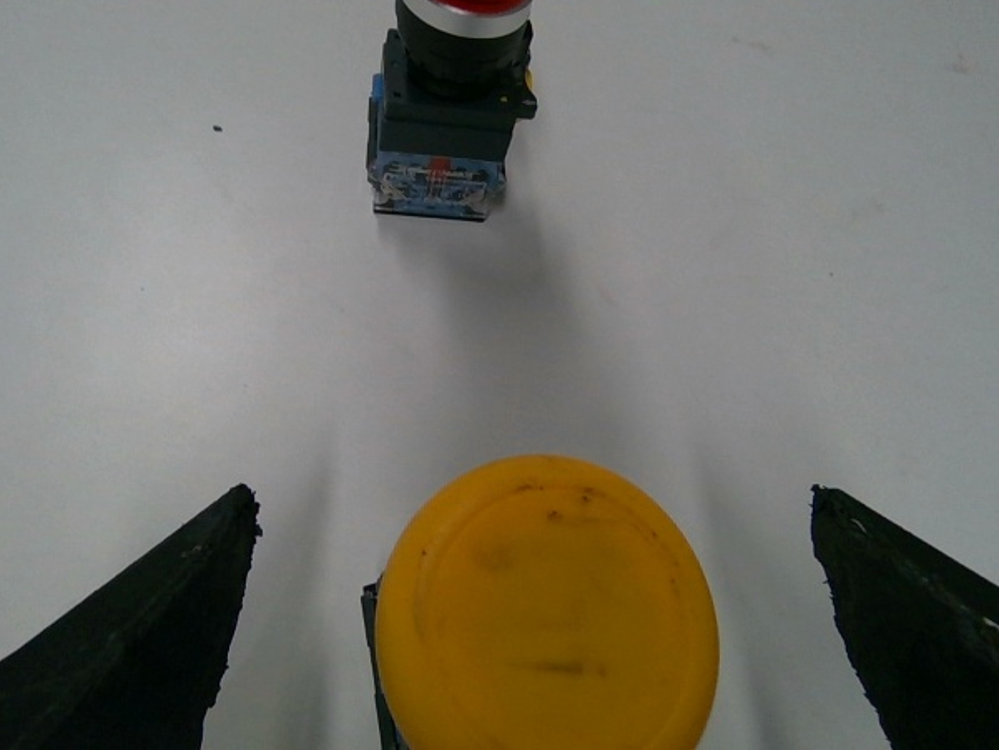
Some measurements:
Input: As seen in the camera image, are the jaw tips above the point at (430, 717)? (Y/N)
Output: Y.
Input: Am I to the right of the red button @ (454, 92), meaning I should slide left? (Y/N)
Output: Y.
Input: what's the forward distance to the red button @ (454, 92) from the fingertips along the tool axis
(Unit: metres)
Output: 0.082 metres.
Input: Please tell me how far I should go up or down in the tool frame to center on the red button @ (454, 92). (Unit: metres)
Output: 0.048 metres up.
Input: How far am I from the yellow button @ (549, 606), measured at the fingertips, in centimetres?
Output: 3.2 centimetres.
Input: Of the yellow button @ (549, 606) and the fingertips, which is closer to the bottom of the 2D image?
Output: The yellow button @ (549, 606).
